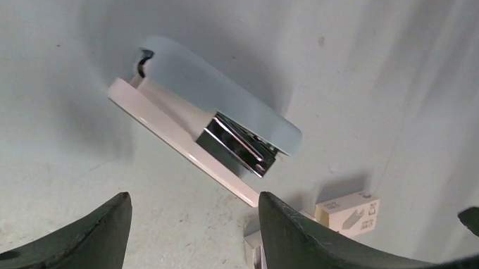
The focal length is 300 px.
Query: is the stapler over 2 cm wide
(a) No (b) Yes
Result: (b) Yes
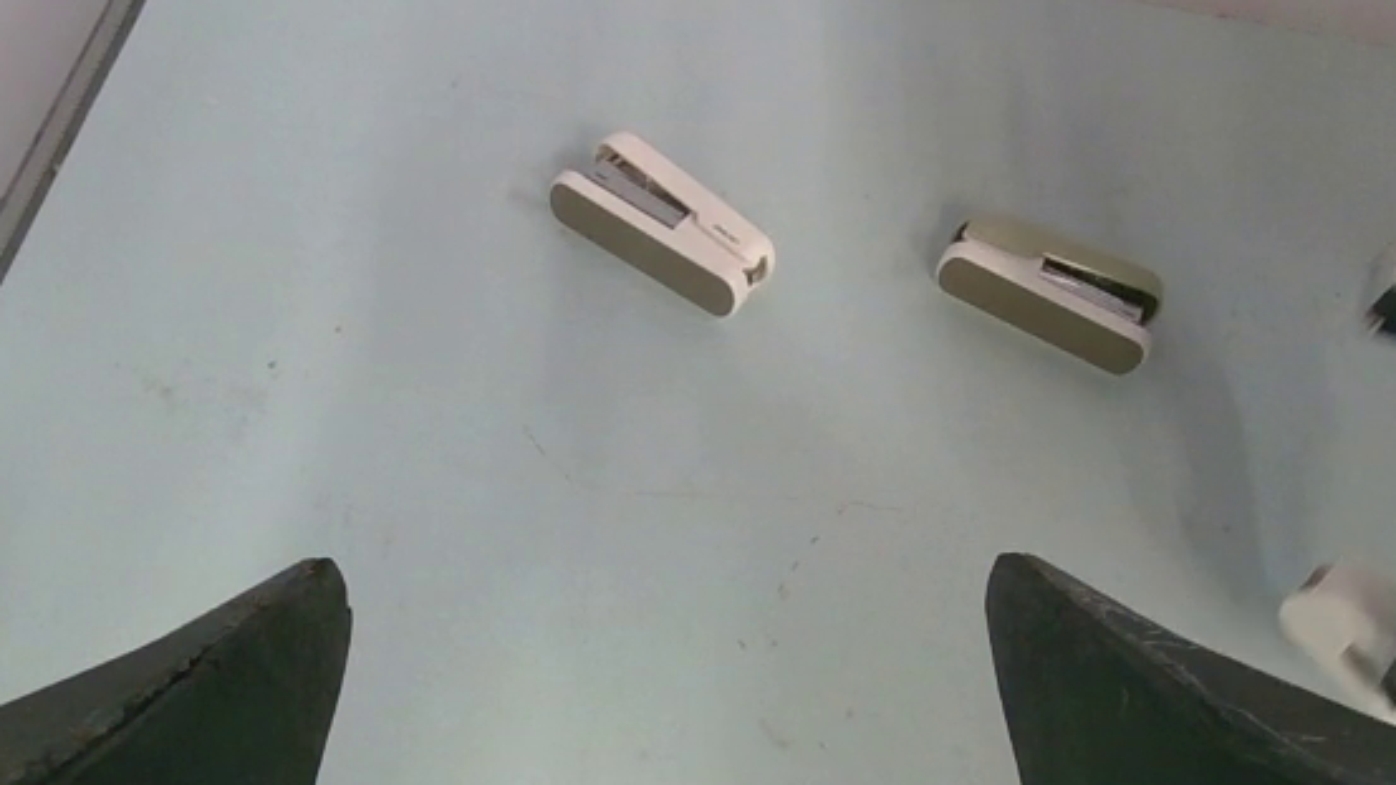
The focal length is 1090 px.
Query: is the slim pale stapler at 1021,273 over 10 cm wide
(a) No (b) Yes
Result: (a) No
